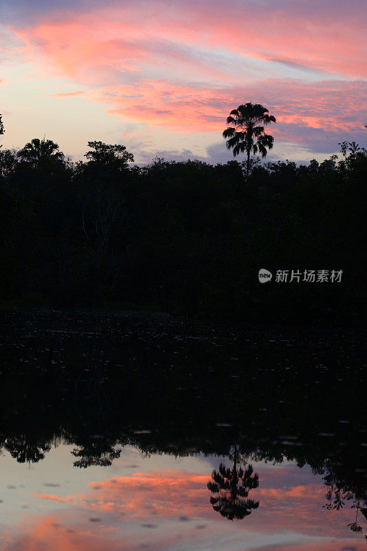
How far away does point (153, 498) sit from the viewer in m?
7.13

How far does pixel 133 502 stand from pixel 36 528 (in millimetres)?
1193

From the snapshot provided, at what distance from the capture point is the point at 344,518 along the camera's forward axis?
22.2 ft

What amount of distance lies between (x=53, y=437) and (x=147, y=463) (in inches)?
67.1

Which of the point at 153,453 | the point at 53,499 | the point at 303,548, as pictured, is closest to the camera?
the point at 303,548

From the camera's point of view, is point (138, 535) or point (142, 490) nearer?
point (138, 535)

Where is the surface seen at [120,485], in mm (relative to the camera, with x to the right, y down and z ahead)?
(-645, 2136, 7578)

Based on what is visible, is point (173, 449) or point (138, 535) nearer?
point (138, 535)

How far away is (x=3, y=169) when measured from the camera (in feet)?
130

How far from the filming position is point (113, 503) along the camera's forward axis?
22.6ft

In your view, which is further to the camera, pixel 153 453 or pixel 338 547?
pixel 153 453

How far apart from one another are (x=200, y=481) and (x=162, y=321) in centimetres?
3858

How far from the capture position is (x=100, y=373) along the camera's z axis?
16.9m

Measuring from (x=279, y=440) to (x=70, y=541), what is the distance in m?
5.17

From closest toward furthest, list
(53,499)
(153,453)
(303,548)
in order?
(303,548), (53,499), (153,453)

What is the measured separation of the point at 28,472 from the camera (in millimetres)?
7945

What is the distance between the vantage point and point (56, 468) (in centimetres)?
822

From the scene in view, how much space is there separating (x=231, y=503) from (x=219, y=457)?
6.84 ft

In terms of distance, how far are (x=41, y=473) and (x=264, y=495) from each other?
239 cm

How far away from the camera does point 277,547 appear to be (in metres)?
5.81

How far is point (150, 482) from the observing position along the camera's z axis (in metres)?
7.77

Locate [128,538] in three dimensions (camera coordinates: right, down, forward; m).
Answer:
(-0.43, 2.07, 5.86)

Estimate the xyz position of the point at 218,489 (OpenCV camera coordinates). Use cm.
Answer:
(36, 217, 755)
